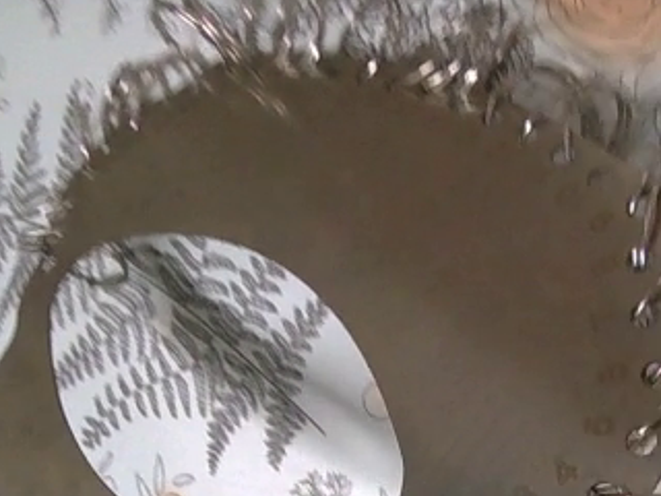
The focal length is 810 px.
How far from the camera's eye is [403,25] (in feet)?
0.610

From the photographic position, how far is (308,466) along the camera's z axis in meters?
0.183

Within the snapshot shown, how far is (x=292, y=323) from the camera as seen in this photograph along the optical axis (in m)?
0.192

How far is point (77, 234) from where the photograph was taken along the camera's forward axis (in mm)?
234

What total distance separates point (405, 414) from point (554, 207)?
0.169 feet

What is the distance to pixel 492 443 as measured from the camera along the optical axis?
0.494 feet

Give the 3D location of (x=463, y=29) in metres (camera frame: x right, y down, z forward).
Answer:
(0.029, -0.047, 0.177)

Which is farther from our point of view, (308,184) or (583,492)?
(308,184)

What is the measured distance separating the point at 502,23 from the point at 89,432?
151 mm

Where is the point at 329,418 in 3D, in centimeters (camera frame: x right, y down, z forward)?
(0.0, 3.9, 18.2)

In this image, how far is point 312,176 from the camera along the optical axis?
185 millimetres

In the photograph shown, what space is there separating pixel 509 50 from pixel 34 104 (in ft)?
0.499

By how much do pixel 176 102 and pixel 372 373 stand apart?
93 mm

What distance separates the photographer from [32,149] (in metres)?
0.254

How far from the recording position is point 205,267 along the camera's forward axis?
209 mm

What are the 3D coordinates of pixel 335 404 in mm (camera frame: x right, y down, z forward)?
(1, 35, 182)

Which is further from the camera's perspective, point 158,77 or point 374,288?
point 158,77

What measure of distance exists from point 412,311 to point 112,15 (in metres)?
0.135

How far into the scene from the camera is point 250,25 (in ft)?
0.694

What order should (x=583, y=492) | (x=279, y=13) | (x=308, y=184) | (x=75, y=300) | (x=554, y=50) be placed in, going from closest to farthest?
(x=583, y=492), (x=554, y=50), (x=308, y=184), (x=279, y=13), (x=75, y=300)

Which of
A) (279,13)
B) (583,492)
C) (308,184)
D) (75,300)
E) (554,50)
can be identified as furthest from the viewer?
(75,300)

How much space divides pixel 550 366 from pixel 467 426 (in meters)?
0.021
